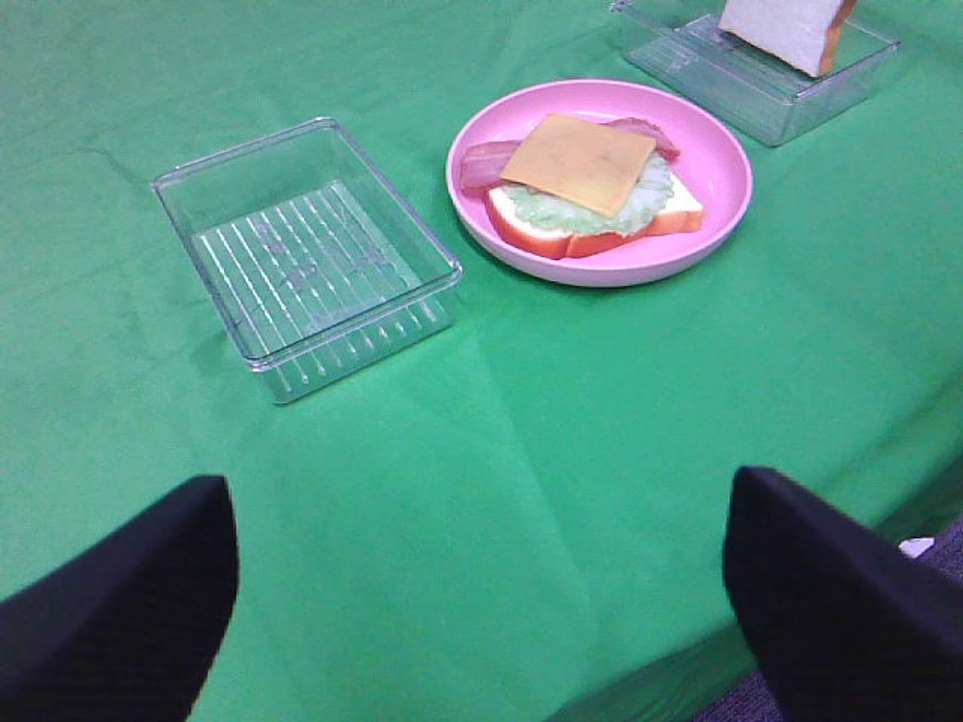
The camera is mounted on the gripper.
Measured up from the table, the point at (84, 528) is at 0.0 centimeters.
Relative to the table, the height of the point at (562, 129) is 3.6 centimeters.
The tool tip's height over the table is 24.4 centimeters.
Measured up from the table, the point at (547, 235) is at 2.3 centimeters.
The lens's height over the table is 35.6 centimeters.
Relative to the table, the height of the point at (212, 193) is 2.4 centimeters.
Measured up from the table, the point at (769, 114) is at 2.2 centimeters.
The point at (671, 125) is 2.0 centimeters above the table.
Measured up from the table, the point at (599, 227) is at 2.5 centimeters.
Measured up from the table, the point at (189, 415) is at 0.0 centimeters.
